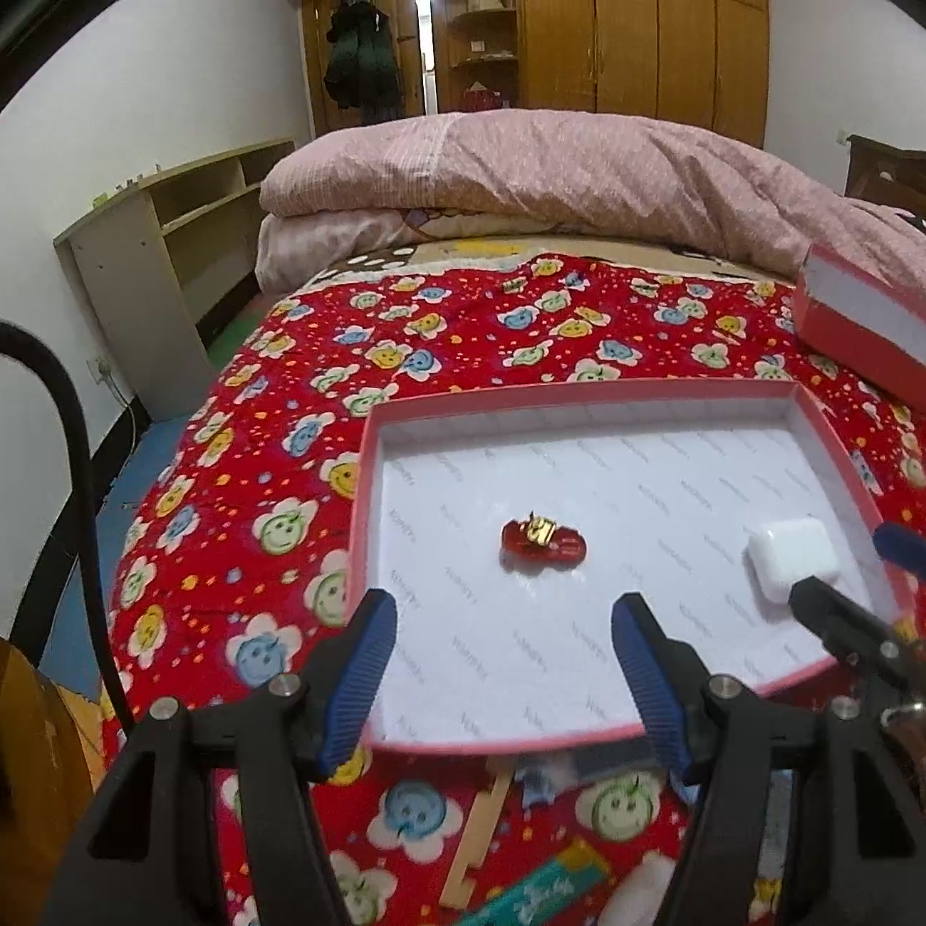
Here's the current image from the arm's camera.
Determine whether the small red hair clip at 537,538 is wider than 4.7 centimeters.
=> no
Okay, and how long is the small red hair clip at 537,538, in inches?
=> I'd say 1.6 inches.
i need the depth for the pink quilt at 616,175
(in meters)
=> Looks like 0.538 meters.
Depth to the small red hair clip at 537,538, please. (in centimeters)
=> Approximately 20.0 centimeters.
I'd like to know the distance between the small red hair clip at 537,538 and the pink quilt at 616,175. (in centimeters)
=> They're about 63.4 centimeters apart.
